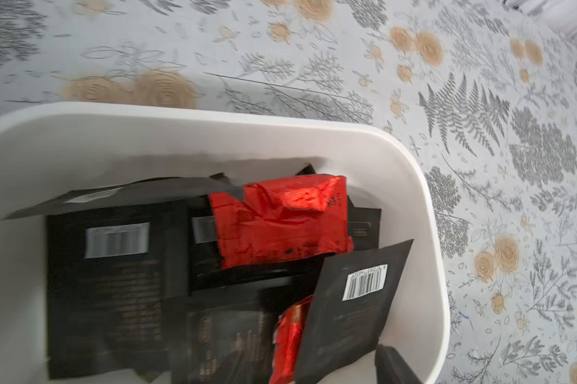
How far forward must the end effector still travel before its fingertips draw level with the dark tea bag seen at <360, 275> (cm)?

Around 5.5 cm to go.

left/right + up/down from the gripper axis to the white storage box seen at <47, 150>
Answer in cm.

You'd move 12.1 cm left and 5.6 cm up.

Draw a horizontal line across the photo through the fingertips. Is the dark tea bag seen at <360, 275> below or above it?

In the photo, the dark tea bag seen at <360, 275> is above the fingertips.

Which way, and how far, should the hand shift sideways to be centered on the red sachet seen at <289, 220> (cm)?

1.1 cm left, approximately.

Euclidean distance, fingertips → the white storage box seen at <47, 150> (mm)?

I'd put it at 145 mm.

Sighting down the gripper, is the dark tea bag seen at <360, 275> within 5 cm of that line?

yep

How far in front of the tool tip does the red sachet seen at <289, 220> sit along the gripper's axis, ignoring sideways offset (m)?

That'd be 0.076 m.

